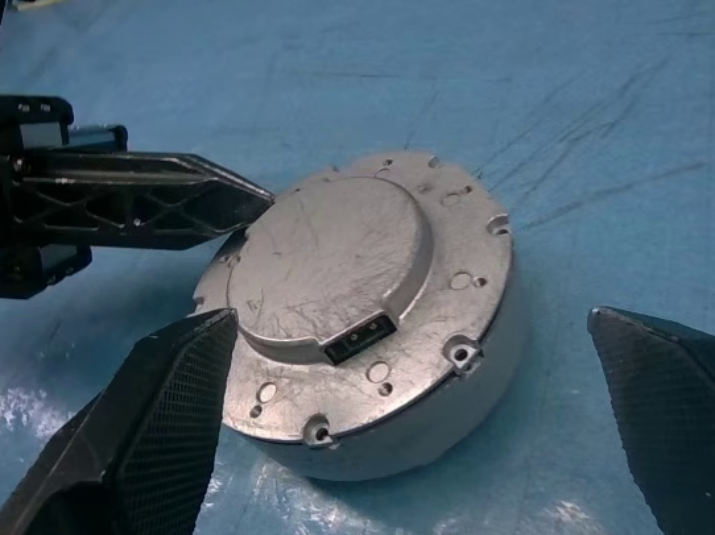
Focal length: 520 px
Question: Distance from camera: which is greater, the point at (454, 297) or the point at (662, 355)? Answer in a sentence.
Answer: I'd go with the point at (454, 297).

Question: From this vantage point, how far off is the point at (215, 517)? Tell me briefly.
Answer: Around 15.3 cm.

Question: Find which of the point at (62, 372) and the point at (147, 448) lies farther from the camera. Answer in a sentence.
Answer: The farther one is the point at (62, 372).

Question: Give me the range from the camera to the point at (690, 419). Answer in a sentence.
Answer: It's 7.2 cm away.

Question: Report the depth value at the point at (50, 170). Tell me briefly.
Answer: About 15.0 cm from the camera.

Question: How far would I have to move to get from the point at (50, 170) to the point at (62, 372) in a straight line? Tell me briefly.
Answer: Approximately 10.4 cm.

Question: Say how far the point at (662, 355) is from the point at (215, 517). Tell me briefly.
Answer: Just about 13.1 cm.

